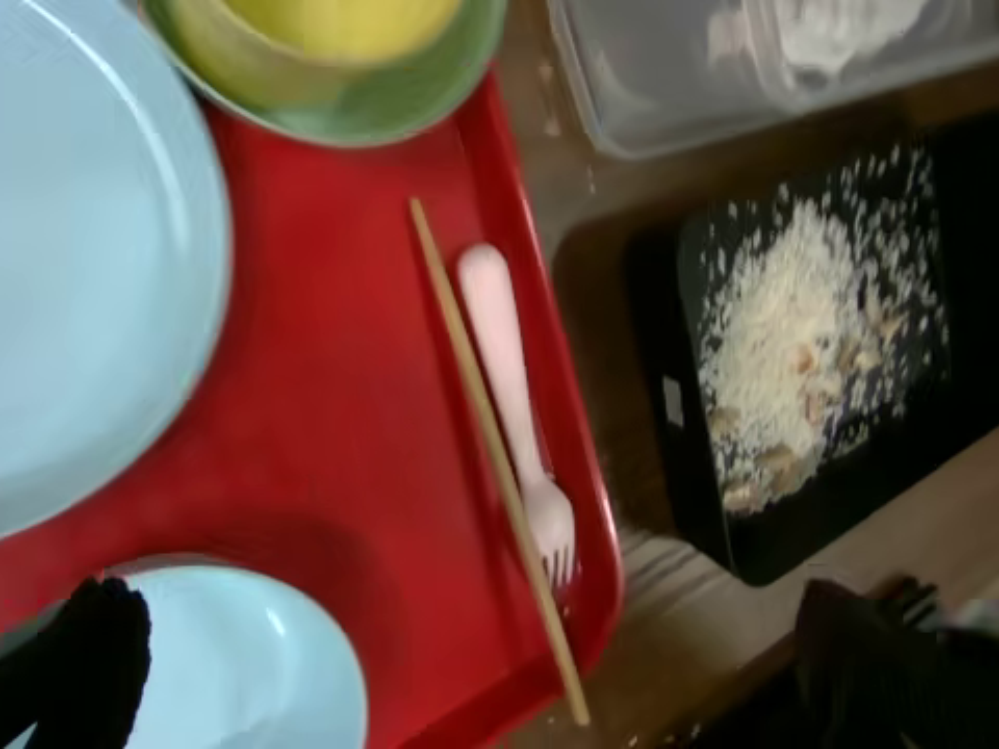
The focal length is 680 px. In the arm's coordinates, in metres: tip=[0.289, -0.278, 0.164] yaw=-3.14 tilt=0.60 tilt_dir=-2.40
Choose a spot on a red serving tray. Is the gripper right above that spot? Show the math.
Red serving tray: at (311, 477)
Going straight down, the gripper lands at: (259, 439)
Gap right in the image ≈ 0.019 m
Gap up in the image ≈ -0.016 m
Image right, in the arm's axes = (cos(yaw), sin(yaw)) = (cos(-3.14), sin(-3.14)) = (-1.000, -0.002)
Image up, in the arm's axes = (-sin(yaw), cos(yaw)) = (0.002, -1.000)
Move = gap right × image right + gap up × image up = 0.019 × (-1.000, -0.002) + (-0.016) × (0.002, -1.000) = (-0.019, 0.016) m
New position = tip + move = (0.289, -0.278) + (-0.019, 0.016) = (0.270, -0.262) m
Length of the move = √((-0.019)² + 0.016²) = 0.025 m
Lined up (within 0.02 m)? 0.025 ≥ 0.02, so no
